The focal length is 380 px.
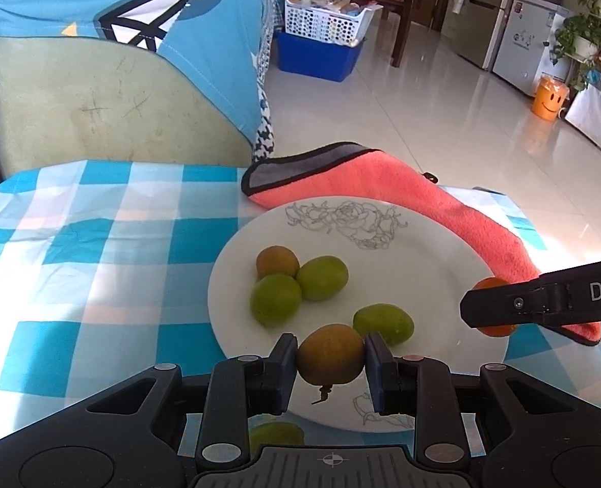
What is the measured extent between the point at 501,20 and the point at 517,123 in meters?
1.286

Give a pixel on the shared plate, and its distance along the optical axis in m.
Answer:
(436, 255), 0.287 m

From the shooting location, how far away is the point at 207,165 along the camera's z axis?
38.4cm

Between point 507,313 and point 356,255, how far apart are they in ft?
0.489

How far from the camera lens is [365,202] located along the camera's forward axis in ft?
1.061

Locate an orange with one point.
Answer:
[494,330]

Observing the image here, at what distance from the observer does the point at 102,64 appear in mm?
303

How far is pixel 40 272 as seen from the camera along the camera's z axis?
9.92 inches

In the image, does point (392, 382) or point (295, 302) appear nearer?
point (392, 382)

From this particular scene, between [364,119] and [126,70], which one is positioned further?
[364,119]

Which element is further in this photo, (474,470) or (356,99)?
(356,99)

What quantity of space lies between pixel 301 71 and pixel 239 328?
1.705 meters

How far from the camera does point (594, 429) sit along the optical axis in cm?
5.1

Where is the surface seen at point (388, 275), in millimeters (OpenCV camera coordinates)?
(65, 24, 275)

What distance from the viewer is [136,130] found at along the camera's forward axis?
1.165 ft

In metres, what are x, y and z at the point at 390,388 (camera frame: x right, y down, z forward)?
(0.025, 0.041, 0.100)

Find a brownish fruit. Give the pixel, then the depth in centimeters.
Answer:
(330, 355), 14.0 centimeters

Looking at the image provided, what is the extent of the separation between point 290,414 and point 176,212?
20.9 cm

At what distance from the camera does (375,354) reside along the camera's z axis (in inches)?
4.74

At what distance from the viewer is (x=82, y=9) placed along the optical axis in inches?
10.25
